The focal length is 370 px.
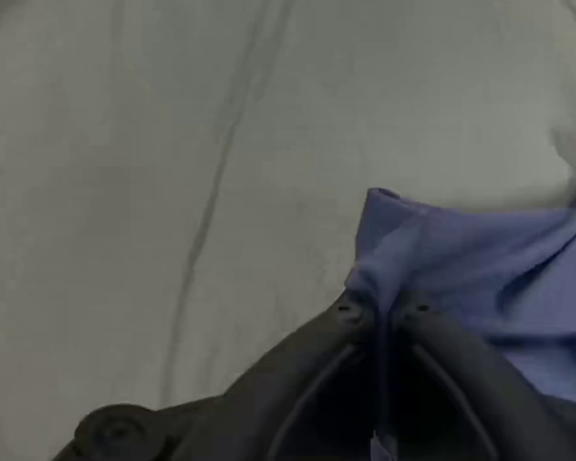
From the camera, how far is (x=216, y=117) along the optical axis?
0.983 ft

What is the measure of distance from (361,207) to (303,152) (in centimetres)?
6.5

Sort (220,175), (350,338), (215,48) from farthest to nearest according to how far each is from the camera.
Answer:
(215,48), (220,175), (350,338)

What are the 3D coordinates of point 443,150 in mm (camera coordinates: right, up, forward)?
(137, 67, 299)

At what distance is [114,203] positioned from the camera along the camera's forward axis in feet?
0.870

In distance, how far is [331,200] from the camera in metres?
0.276

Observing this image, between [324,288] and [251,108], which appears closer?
[324,288]

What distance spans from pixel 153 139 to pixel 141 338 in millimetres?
153

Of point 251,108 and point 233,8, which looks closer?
point 251,108

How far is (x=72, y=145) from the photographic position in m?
0.281

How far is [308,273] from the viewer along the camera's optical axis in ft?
0.832

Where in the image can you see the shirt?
(564, 275)

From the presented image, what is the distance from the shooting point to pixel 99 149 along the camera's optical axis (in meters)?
0.282

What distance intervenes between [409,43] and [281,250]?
0.279 meters

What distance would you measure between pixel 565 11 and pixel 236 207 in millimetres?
680

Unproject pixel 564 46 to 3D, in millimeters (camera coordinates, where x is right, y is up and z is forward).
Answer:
(416, 263, 394)

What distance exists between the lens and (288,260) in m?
0.256

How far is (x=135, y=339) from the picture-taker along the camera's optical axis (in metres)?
0.231
